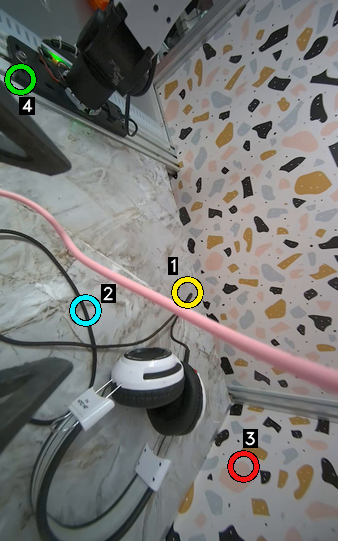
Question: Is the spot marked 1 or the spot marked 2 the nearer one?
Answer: spot marked 2

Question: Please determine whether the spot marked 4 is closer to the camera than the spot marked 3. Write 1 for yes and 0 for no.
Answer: 1

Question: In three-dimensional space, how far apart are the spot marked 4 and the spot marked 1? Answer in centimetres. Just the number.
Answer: 47.6

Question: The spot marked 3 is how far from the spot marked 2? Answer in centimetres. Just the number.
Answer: 46.1

